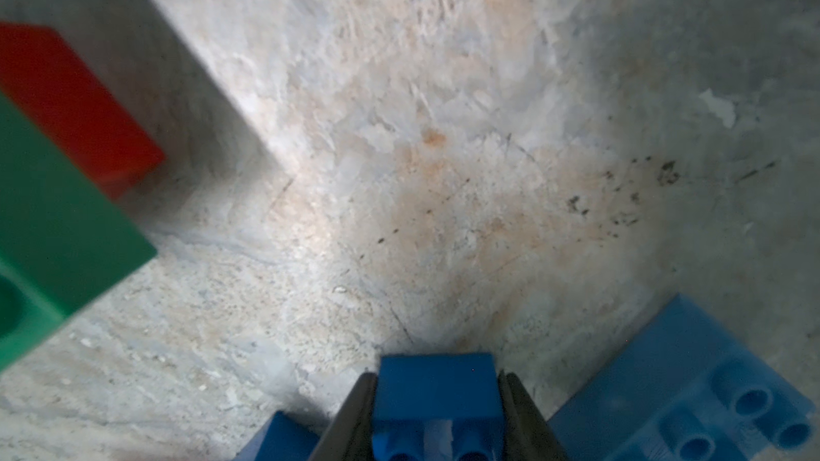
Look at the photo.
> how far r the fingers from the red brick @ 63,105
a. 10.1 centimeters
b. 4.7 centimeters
a
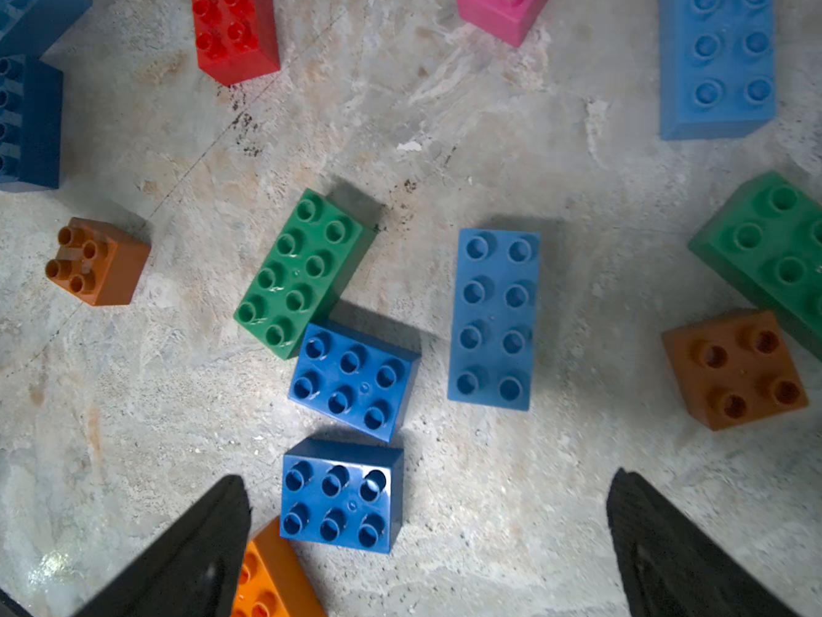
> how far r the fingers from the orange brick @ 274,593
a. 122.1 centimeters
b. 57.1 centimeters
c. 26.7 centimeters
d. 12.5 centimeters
d
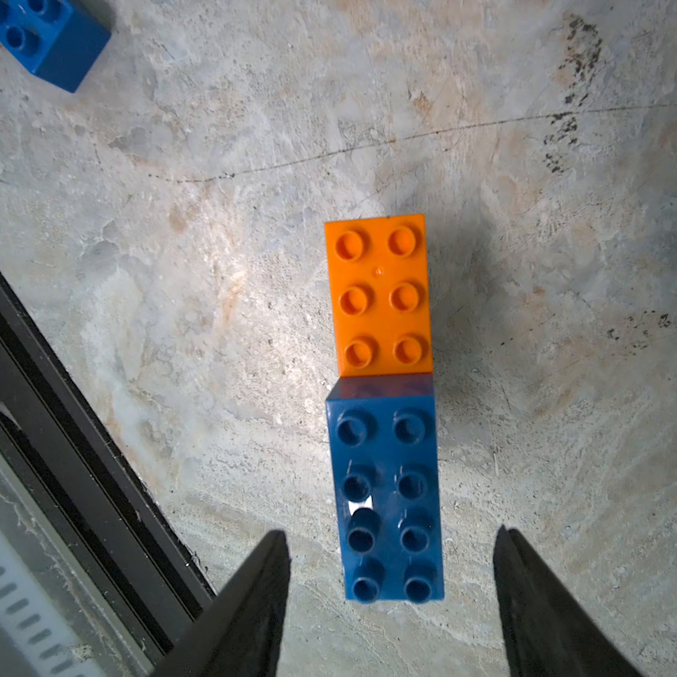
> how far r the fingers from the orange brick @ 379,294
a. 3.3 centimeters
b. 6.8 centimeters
b
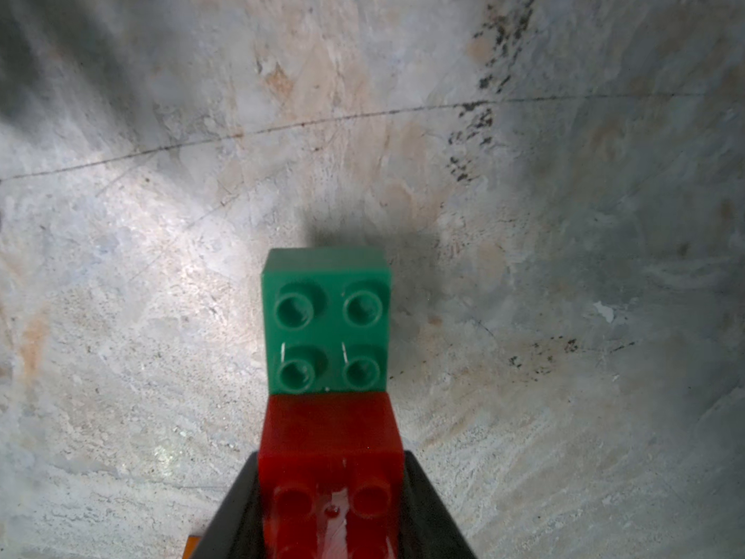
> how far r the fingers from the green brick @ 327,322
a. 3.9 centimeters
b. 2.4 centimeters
a
